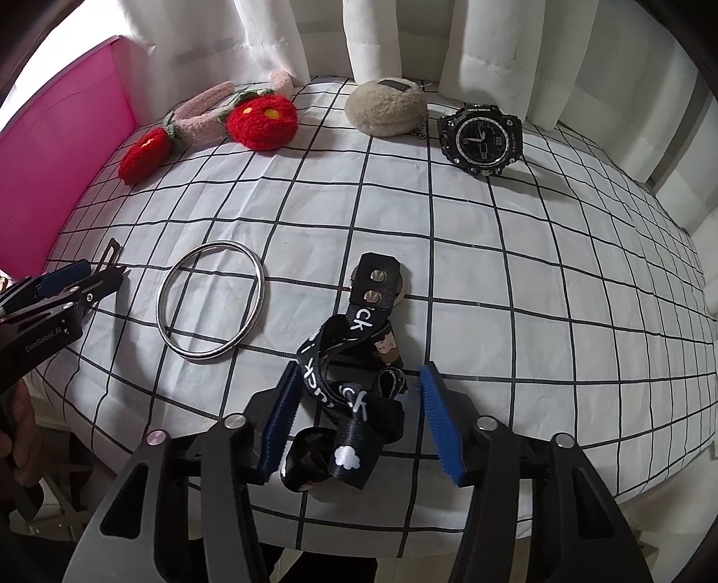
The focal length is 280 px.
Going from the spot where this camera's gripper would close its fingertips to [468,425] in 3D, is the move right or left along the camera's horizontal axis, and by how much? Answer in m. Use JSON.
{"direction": "right", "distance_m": 0.032}

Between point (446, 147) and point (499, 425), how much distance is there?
18.1cm

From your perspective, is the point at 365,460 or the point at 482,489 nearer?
the point at 482,489

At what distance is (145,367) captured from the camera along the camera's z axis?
12.2 cm

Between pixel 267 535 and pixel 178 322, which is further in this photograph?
pixel 178 322

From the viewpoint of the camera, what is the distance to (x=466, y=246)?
0.153 m

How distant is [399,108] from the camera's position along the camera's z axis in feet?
0.557

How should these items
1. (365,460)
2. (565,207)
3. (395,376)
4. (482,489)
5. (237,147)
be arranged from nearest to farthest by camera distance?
(482,489) → (365,460) → (395,376) → (565,207) → (237,147)

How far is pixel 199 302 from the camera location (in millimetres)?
139

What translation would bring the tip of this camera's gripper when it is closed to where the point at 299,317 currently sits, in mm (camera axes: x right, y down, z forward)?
(-31, -31, 7)

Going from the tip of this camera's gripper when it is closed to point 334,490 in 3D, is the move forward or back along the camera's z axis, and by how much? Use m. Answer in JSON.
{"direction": "back", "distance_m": 0.028}

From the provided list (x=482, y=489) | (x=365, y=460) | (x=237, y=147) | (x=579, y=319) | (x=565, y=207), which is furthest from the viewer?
(x=237, y=147)

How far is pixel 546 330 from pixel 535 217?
0.291 feet

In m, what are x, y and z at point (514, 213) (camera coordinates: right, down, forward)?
(0.110, -0.066, 0.166)

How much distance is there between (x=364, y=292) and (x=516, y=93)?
0.849 ft

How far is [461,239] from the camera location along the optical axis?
0.509ft

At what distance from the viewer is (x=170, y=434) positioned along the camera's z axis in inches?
4.25

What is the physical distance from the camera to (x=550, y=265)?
149 mm

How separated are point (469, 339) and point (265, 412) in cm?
10.1

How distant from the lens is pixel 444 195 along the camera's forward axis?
170 mm

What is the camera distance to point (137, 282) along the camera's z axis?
146 mm

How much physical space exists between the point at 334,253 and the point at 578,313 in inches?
6.23

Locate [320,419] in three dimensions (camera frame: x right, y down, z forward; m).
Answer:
(-0.018, 0.051, 0.116)

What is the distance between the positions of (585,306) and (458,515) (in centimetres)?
14.8

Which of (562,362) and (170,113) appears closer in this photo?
(562,362)

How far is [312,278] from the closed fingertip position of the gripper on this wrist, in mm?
59

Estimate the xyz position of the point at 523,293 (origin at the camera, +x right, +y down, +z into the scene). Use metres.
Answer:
(0.096, -0.007, 0.141)
